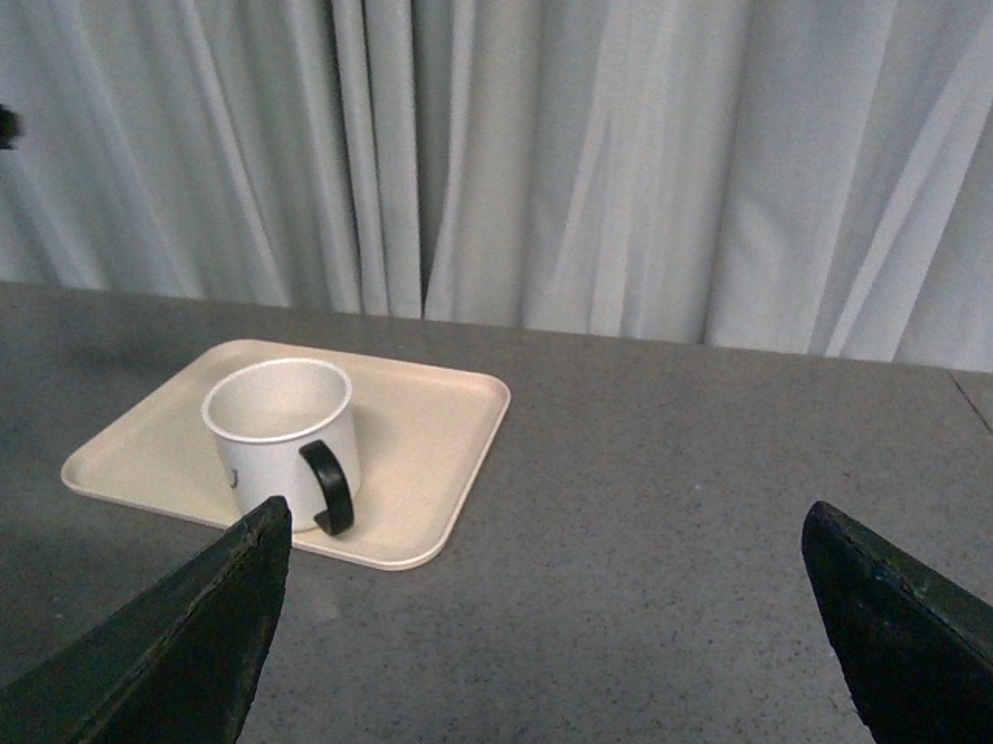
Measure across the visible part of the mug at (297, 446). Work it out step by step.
Real span ≈ 8.4 cm
Edges: (218, 455), (356, 441)
Span in the image = sqrt((356 - 218)^2 + (455 - 441)^2) = 139 px
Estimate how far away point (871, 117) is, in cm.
46.8
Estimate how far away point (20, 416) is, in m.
0.53
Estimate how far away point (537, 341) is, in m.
0.65
